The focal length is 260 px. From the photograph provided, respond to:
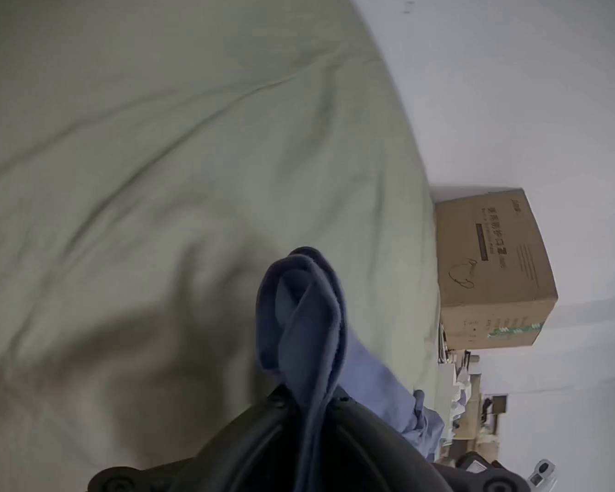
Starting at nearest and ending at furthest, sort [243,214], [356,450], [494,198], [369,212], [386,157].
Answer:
1. [356,450]
2. [243,214]
3. [369,212]
4. [386,157]
5. [494,198]

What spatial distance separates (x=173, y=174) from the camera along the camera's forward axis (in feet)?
0.381

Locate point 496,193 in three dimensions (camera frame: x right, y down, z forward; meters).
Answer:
(0.938, -0.289, 1.077)

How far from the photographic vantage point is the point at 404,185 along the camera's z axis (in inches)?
22.70

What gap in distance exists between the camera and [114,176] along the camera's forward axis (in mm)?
90

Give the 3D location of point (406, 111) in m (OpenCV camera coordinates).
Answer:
(0.389, -0.550, 0.922)

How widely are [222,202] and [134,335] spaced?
0.084m

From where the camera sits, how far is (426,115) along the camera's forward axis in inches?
35.85

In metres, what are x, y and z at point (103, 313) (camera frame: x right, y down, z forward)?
(-0.082, 0.025, 0.082)

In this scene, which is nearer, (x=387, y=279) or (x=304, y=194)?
(x=304, y=194)

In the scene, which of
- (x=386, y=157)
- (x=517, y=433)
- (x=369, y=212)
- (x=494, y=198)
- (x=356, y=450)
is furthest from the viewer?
(x=517, y=433)

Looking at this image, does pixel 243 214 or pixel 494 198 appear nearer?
pixel 243 214

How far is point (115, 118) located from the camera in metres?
0.089

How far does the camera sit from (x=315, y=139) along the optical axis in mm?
243

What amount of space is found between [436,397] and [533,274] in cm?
59.9

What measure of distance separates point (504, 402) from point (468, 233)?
8.512 ft

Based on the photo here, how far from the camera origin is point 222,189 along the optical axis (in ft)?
0.471

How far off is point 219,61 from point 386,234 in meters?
0.324

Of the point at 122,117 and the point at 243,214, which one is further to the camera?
the point at 243,214

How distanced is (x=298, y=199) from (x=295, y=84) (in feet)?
0.392

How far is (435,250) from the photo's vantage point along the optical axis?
969 millimetres

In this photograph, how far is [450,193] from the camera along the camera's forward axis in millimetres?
1178

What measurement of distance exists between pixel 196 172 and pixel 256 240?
0.057 m
